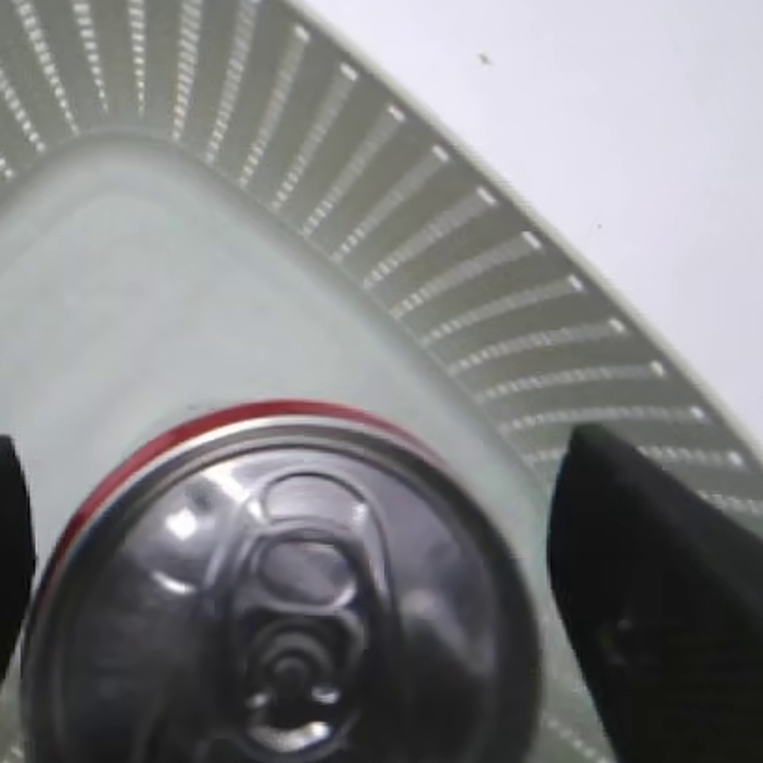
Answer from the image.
Need depth of the basket located at <107, 200> from the camera.
Answer: Looks like 23.2 cm.
Shift the hand to face the basket located at <107, 200>: how much over and up or down?
Answer: 4.6 cm left and 0.4 cm up in the gripper's own frame.
